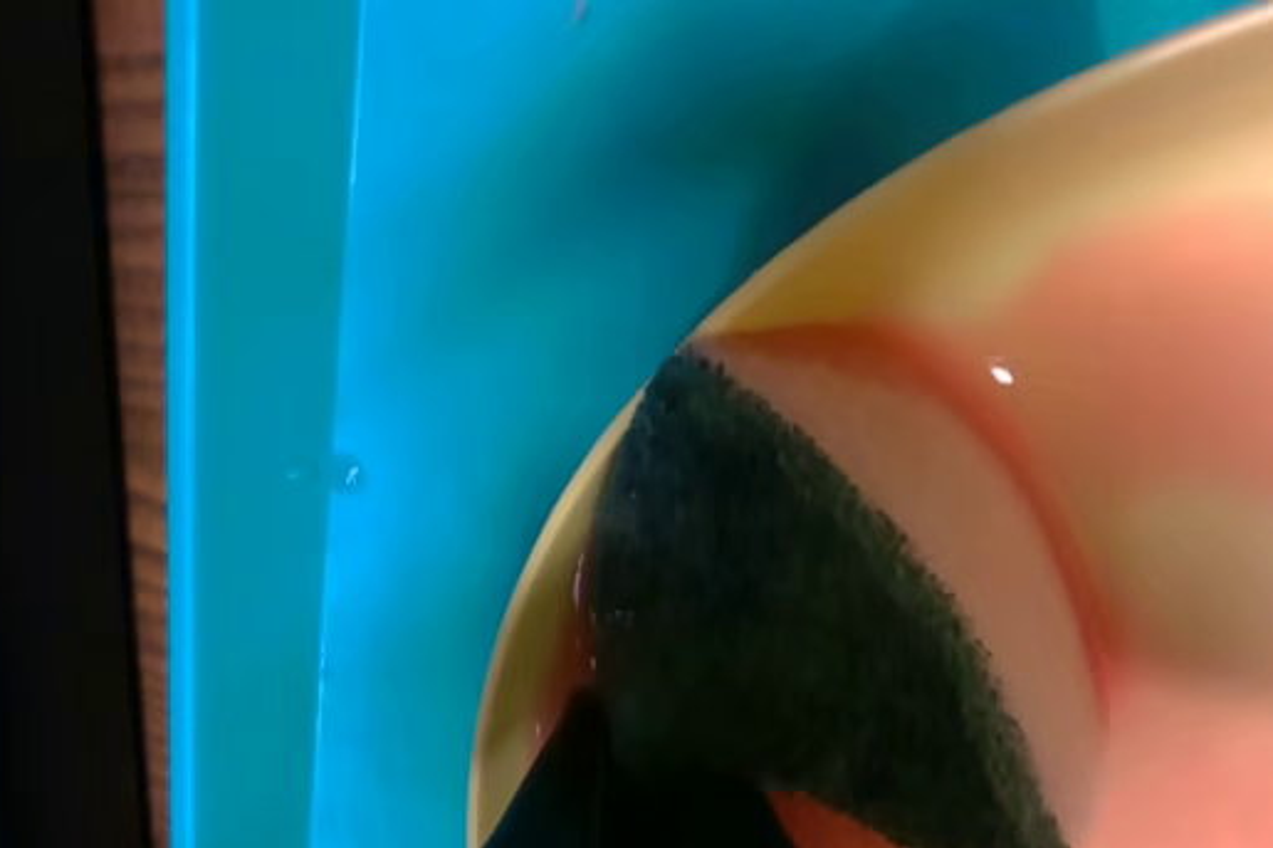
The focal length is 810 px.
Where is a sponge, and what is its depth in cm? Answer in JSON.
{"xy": [868, 683], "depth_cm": 6.7}
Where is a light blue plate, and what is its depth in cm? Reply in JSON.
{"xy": [490, 181], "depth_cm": 9.8}
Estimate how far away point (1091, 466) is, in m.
0.08
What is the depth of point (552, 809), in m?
0.07
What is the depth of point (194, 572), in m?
0.10
